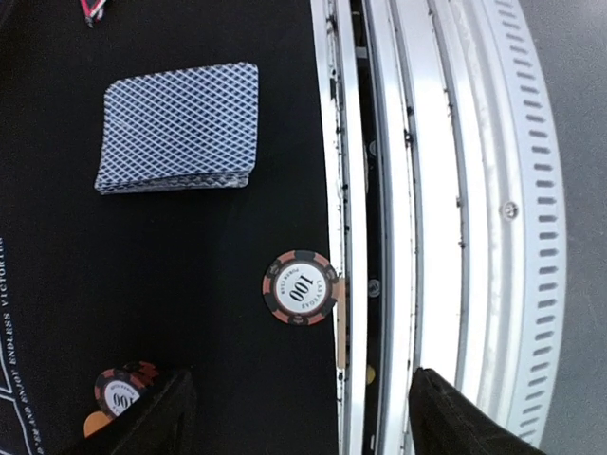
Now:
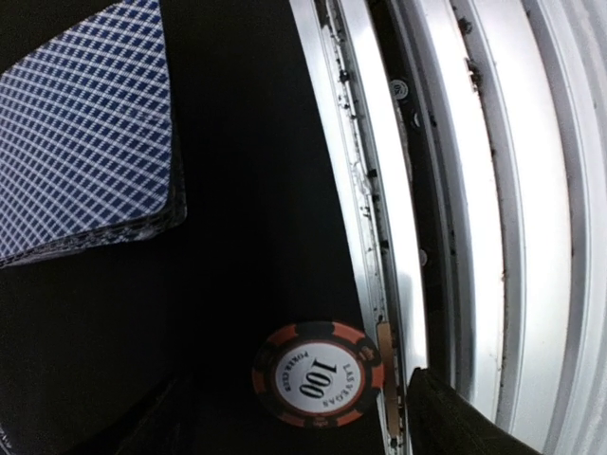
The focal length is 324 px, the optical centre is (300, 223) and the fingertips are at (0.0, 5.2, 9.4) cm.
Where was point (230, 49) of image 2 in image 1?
[284, 103]
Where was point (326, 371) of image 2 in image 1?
[307, 283]
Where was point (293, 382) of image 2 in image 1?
[287, 288]
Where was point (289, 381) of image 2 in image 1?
[284, 287]
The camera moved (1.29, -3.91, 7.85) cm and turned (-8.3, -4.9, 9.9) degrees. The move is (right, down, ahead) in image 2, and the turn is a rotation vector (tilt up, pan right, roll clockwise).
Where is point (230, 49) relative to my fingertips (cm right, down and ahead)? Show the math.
Same point in image 1: (284, 103)
Lens distortion: too large to triangulate
Depth ≈ 8.2 cm
Right of the camera ≈ -2.0 cm
Down from the camera ≈ -5.0 cm
From the fingertips = (right, down, depth) - fingertips = (-2.0, -5.0, 8.2) - (0.0, 5.2, 9.4) = (-2.0, -10.2, -1.2) cm
Is that point where the fingertips would close? no
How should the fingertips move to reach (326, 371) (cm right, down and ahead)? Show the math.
Same point in image 1: (307, 283)
Lens distortion: small
Corrected for the turn = (307, 283) rotated by (8.3, 4.9, -9.9) degrees = (341, 231)
Shift in y = 231 - 371 = -140 px
Pixels from centre = 231 - 223 = 8 px
Depth = (focal length * move down - pixels from centre * move ahead) / shift = (324 * (-3.91) - 8 * 7.85) / (-140) = (-1266.84 - 62.8) / (-140) = -1329.64 / (-140) = 9.5 cm
Right of the camera ≈ 0.8 cm
Down from the camera ≈ 4.7 cm
From the fingertips = (right, down, depth) - fingertips = (0.8, 4.7, 9.5) - (0.0, 5.2, 9.4) = (0.8, -0.5, 0.1) cm
Is that point where the fingertips would close? yes
